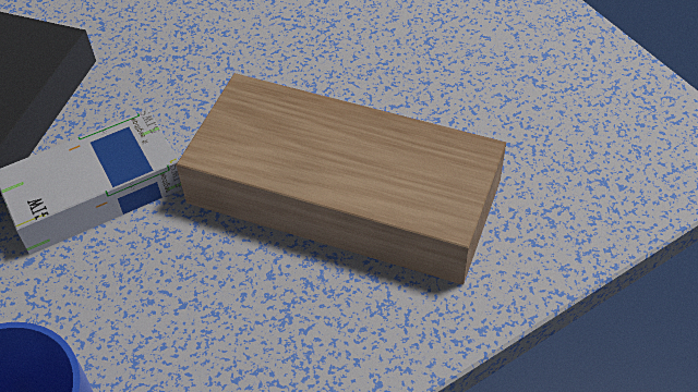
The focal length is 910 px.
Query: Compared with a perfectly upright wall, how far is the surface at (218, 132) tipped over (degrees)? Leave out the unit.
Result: 90
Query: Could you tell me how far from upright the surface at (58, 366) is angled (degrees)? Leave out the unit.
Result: 3
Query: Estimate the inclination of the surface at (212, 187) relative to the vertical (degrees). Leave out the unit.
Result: 0
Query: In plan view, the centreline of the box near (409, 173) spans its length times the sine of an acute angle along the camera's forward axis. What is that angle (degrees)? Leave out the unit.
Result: 21
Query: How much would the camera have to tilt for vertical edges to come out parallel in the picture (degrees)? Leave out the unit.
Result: 52
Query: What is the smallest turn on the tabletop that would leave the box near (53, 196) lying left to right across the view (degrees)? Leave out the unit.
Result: 29
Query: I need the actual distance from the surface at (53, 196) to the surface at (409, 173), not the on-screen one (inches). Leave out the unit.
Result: 9.2
